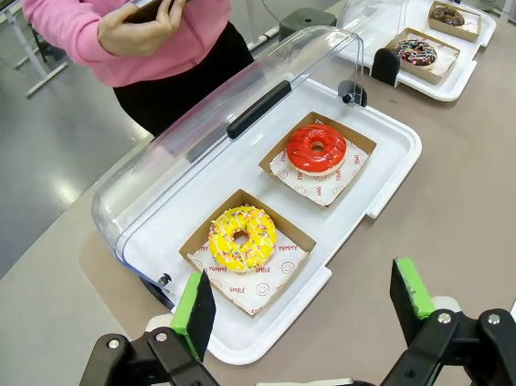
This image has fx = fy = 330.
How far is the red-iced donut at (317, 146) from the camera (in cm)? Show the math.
Actual size ~ 9.2 cm
Edges: (286, 150), (345, 150)
Apparent size = 345 - 286 = 59 px
Depth = focal length * actual size / apparent size = 330 * 9.2 / 59 = 51.5 cm
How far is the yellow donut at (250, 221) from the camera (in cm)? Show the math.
Actual size ~ 9.2 cm
Edges: (210, 247), (275, 230)
Apparent size = sqrt((275 - 210)**2 + (247 - 230)**2) = 67 px
Depth = focal length * actual size / apparent size = 330 * 9.2 / 67 = 45.3 cm
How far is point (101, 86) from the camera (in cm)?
207.4
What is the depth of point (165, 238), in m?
0.471
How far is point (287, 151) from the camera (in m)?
0.513
